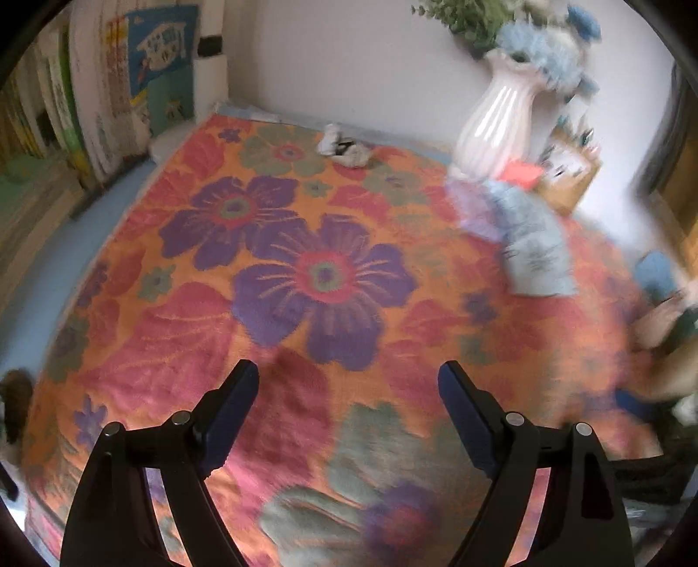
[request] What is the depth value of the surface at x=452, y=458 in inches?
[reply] 4.4in or so.
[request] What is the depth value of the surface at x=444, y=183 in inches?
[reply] 10.5in or so.
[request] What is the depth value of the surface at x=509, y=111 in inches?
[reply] 7.6in or so.
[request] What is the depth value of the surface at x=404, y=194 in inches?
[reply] 9.3in or so.
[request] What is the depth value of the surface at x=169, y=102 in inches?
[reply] 9.6in or so.
